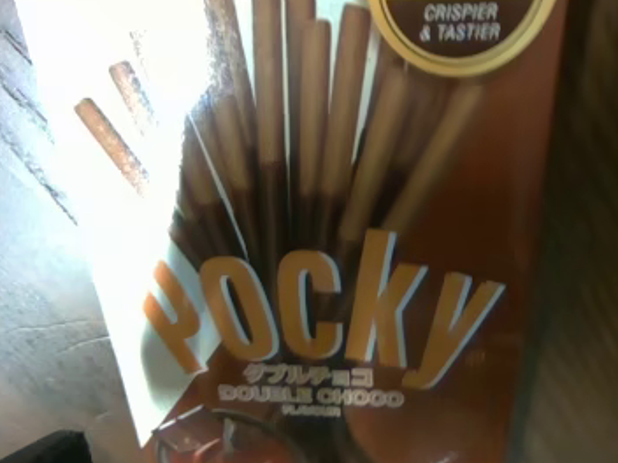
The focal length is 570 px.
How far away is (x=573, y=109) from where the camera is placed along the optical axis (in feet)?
0.342

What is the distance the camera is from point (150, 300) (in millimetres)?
101

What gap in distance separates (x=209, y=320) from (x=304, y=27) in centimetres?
5.2

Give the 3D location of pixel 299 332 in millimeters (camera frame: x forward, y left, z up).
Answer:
(100, 2, -18)

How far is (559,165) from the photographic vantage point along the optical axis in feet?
0.358

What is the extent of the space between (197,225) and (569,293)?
8.1 centimetres

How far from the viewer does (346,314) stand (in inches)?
3.81

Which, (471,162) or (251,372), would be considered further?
(251,372)

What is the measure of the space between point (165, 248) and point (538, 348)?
0.087 meters

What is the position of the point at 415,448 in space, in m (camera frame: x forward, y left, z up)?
(0.110, -0.021, -0.043)

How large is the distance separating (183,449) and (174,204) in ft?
0.183

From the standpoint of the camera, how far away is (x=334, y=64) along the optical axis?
0.080 m

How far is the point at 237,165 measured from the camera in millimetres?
88

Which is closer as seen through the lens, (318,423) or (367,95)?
(367,95)

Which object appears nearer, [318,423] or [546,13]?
[546,13]

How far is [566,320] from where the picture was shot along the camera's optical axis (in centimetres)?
12.4

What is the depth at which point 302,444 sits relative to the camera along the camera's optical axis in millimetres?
112

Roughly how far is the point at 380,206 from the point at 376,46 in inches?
0.92

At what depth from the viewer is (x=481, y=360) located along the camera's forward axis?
9.9cm

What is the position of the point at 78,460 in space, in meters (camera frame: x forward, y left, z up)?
(0.094, 0.038, -0.038)
